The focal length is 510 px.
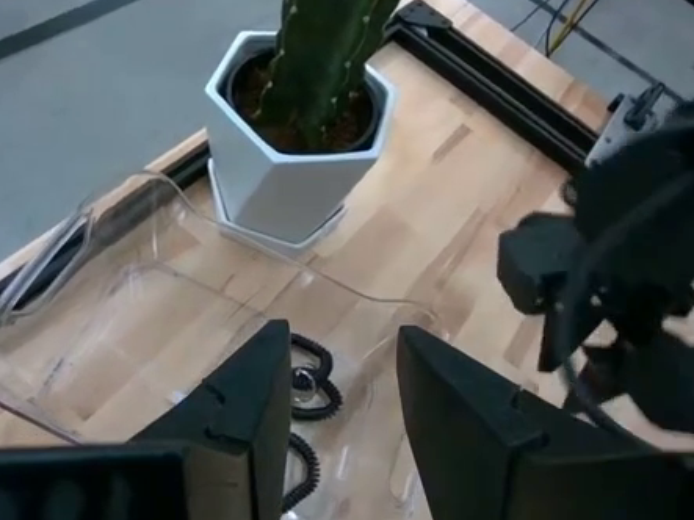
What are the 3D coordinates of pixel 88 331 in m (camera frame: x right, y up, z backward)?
(-0.197, -0.054, -0.371)

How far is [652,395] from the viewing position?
27.0cm

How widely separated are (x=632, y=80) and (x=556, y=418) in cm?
259.8

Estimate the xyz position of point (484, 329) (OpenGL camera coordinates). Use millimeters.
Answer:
(128, -65, -487)

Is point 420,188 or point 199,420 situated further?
point 420,188

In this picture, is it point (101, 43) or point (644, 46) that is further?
point (644, 46)

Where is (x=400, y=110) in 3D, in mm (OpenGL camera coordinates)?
(61, 174, -596)

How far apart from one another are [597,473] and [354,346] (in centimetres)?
39.1

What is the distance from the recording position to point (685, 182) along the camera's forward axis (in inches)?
8.48

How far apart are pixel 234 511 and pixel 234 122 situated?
1.340 feet

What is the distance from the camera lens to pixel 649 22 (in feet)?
8.26

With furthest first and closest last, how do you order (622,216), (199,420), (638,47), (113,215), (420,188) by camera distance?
(638,47), (420,188), (113,215), (622,216), (199,420)

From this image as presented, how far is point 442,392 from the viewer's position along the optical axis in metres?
0.08

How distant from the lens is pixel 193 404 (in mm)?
68

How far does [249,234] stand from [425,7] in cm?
43.4

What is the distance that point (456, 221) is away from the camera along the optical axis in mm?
541

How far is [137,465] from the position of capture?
35mm

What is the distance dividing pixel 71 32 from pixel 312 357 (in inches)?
64.82

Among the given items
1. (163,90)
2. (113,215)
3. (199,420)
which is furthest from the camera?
(163,90)

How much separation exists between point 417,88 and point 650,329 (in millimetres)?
428

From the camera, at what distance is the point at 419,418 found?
9.3 centimetres

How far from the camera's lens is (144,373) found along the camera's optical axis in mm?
370

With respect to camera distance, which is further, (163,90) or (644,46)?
(644,46)
